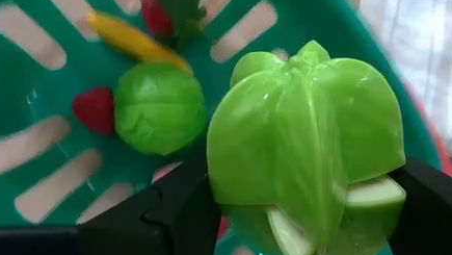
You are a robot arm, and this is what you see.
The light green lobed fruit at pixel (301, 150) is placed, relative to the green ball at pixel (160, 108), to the right in this shot.
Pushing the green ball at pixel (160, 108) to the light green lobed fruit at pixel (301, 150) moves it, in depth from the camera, closer
